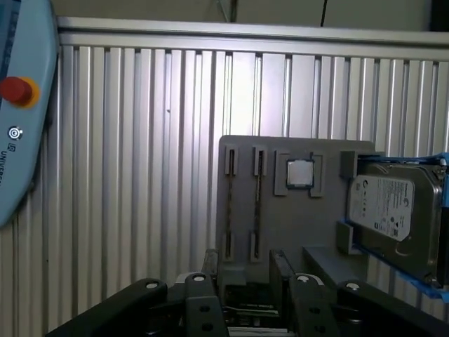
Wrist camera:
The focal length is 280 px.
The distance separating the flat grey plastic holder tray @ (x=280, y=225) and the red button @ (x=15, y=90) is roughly 14.0 inches.
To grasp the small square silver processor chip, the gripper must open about 1.3 inches.
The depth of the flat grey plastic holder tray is 14.4 inches.
